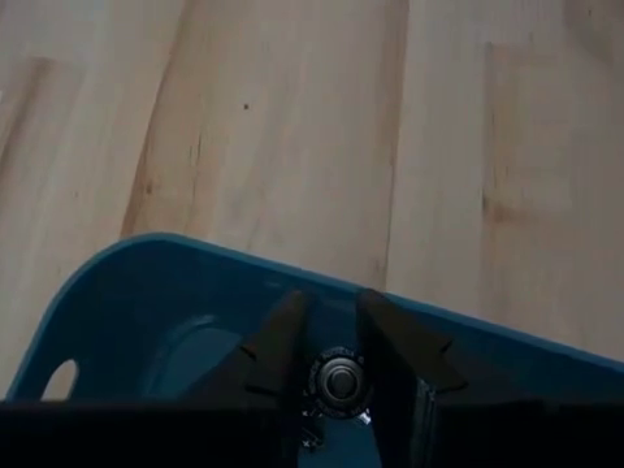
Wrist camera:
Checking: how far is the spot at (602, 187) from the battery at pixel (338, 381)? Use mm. 210 millimetres
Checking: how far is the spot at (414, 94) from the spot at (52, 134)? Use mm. 206 millimetres
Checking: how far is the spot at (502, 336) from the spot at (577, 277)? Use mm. 118 millimetres
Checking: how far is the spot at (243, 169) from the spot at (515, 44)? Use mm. 177 millimetres
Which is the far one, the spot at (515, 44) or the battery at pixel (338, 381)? the spot at (515, 44)
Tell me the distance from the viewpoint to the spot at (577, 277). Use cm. 21.5 centimetres
